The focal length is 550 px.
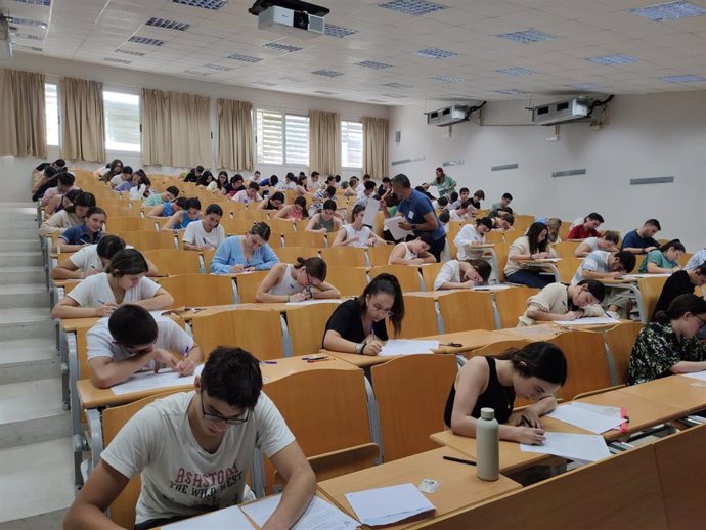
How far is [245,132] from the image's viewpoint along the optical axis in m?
15.8

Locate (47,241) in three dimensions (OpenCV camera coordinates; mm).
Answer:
(-2986, -225, 5371)

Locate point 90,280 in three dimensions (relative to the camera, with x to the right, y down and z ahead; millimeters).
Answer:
(-1607, 97, 3363)

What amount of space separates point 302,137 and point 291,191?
206 inches

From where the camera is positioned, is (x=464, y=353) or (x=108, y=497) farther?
(x=464, y=353)

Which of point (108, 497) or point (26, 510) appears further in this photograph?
point (26, 510)

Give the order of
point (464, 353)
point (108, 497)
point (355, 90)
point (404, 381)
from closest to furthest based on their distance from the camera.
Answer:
point (108, 497) < point (404, 381) < point (464, 353) < point (355, 90)

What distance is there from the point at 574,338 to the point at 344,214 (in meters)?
7.34

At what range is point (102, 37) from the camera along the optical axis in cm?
1009

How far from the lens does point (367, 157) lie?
60.1 feet

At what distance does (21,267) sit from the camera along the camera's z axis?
5828mm

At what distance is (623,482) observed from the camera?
5.68 ft

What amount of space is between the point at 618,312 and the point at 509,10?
12.3 ft

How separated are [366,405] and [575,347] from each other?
148cm

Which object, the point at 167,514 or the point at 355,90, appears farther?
the point at 355,90

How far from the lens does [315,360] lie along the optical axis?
2.96 m

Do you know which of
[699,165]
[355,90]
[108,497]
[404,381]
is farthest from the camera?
[355,90]

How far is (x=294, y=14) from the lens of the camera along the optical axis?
655 cm

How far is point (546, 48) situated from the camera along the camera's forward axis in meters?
8.00

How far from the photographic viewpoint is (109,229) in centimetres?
647

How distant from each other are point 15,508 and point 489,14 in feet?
22.4

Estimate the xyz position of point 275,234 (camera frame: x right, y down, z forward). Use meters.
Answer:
(-0.99, -0.39, 7.06)

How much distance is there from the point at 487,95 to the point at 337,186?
491cm
